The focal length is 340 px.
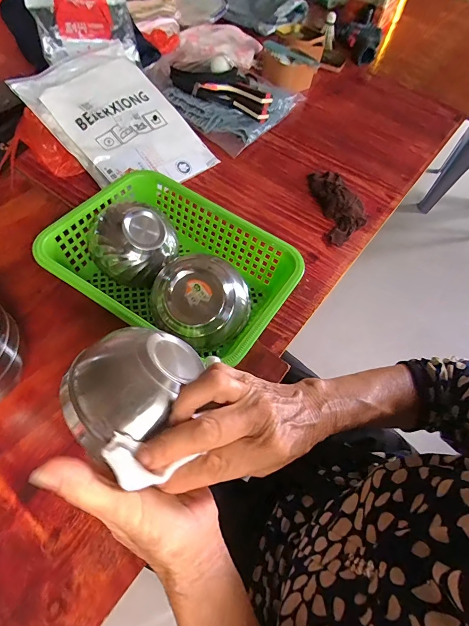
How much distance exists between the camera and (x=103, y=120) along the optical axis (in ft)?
1.993

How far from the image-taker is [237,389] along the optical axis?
237mm

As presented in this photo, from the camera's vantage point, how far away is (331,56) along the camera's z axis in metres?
0.954

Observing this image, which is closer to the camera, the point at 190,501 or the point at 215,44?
the point at 190,501

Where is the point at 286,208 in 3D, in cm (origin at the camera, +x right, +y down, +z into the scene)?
(9.5, -19.1, 62.5)

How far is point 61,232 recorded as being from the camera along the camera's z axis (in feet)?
1.471

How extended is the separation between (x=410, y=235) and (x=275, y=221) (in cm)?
102.4

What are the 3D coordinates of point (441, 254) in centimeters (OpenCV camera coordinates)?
(88.0, -25.0, 145.4)

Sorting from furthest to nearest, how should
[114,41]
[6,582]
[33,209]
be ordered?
[114,41] > [33,209] > [6,582]

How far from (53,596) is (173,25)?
46.96 inches

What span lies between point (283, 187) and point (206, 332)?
15.16 inches

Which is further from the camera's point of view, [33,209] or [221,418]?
[33,209]

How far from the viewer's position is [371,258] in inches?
58.68

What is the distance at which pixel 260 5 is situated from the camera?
1.048 m

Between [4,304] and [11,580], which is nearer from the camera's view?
[11,580]

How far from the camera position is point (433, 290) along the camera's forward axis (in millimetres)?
1682

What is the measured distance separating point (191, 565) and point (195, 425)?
0.295 feet

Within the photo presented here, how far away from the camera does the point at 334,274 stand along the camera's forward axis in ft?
1.842

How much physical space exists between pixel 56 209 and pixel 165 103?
30.0 centimetres

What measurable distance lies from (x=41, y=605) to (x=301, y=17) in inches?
56.84

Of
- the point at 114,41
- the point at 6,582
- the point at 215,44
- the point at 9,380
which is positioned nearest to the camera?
the point at 6,582

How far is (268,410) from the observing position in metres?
0.238

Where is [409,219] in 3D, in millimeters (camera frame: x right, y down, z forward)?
(748, -400, 1465)
